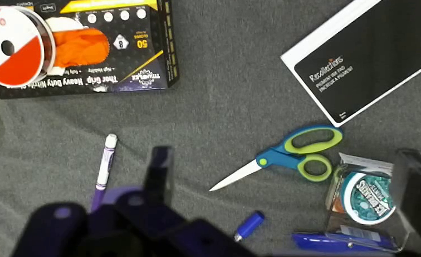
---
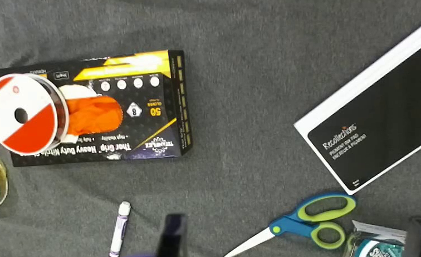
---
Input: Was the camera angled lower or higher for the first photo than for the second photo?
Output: lower
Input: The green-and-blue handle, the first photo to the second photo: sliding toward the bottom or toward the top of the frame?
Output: toward the bottom
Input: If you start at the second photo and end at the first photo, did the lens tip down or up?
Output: down
